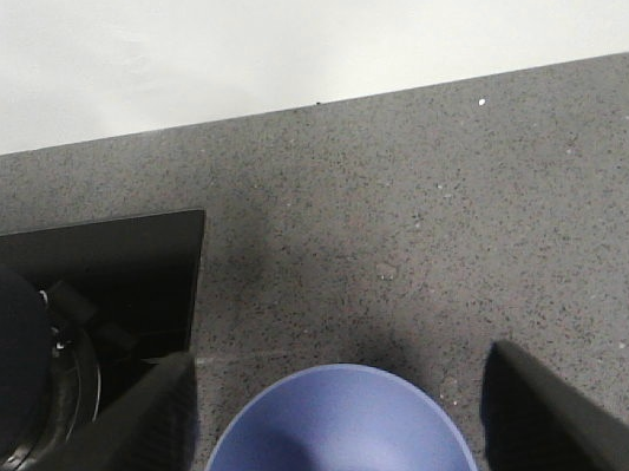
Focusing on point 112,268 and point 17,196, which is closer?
point 112,268

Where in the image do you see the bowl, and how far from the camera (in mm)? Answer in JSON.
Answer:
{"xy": [340, 450], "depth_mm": 365}

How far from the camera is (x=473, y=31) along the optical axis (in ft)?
1.58

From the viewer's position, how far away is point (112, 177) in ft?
1.81

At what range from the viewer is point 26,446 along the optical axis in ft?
1.32

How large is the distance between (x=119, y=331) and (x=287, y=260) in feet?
0.46

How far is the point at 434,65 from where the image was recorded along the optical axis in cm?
51.2

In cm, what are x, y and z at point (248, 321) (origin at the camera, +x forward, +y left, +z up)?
(44.1, 5.0, -6.5)

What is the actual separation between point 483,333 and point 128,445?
345mm

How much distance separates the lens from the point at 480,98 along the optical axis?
499 millimetres

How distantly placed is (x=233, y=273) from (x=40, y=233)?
19.2 cm

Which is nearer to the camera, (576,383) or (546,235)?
(576,383)

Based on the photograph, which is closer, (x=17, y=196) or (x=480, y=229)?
(x=480, y=229)

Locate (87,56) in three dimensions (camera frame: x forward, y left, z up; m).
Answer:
(0.500, 0.190, 0.151)

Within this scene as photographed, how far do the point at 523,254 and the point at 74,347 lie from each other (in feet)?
1.12

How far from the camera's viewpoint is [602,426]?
80 millimetres

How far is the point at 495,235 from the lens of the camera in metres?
0.43

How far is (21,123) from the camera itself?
1.871 feet
